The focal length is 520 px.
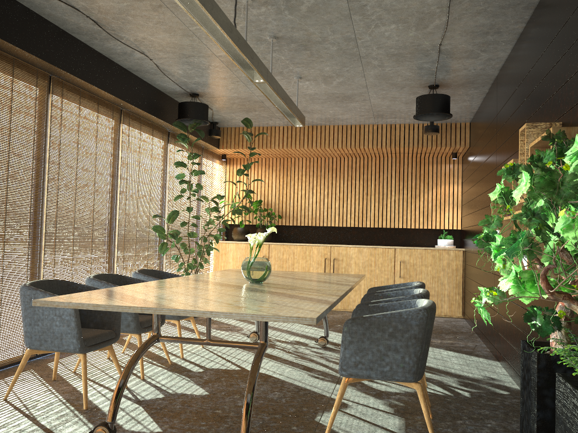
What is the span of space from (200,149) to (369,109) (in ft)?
10.9

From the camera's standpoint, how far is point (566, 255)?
1.93 meters

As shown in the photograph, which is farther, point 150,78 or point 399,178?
point 399,178

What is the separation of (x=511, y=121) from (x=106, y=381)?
488 cm

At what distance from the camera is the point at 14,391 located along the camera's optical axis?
14.3ft

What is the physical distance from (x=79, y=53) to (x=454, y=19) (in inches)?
156

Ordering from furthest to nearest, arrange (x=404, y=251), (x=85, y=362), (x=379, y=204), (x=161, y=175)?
(x=379, y=204)
(x=404, y=251)
(x=161, y=175)
(x=85, y=362)

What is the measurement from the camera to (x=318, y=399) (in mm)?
4416

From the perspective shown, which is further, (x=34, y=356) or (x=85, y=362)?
(x=34, y=356)

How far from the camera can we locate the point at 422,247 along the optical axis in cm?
1034

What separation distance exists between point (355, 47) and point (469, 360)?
12.6ft

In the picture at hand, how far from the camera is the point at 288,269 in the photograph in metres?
10.2

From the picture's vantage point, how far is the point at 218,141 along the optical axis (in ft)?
33.1

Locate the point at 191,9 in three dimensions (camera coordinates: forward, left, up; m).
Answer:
(3.48, 0.66, 1.39)

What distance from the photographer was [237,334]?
7271 mm

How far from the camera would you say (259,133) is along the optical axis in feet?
27.5

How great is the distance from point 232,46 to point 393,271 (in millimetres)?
6600

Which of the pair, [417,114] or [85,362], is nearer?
[85,362]

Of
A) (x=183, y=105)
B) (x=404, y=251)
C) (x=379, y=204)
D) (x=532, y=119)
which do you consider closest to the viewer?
(x=532, y=119)

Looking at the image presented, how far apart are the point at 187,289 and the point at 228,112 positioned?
5237mm

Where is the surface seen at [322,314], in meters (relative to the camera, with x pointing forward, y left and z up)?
(3.08, -0.20, -0.59)

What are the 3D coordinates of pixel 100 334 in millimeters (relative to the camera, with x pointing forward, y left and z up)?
(4343, 1587, -995)

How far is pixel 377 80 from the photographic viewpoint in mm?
6870
